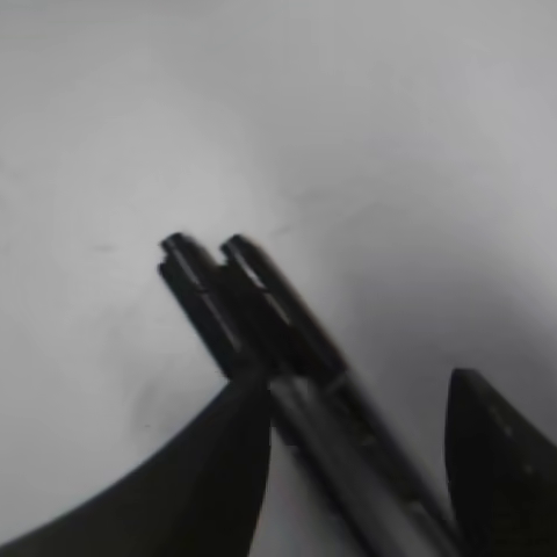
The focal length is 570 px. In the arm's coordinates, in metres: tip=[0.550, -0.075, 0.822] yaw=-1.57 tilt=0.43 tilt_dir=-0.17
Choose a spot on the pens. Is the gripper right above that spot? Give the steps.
Pens: pixel (277, 295)
Where the gripper would land: (340, 376)
Gap right in the image ~ -0.018 m
Gap up in the image ~ 0.023 m
Image right, in the arm's axes = (cos(yaw), sin(yaw)) = (cos(-1.57), sin(-1.57)) = (0.001, -1.000)
Image up, in the arm's axes = (-sin(yaw), cos(yaw)) = (1.000, 0.001)
Move = gap right * image right + gap up * image up = -0.018 * (0.001, -1.000) + 0.023 * (1.000, 0.001) = (0.023, 0.018) m
Goal = tip + move = (0.550, -0.075) + (0.023, 0.018) = (0.573, -0.057) m
Length of the move = sqrt(0.023**2 + 0.018**2) = 0.029 m
Lined up (within 0.02 m)? 0.029 >= 0.02, so no
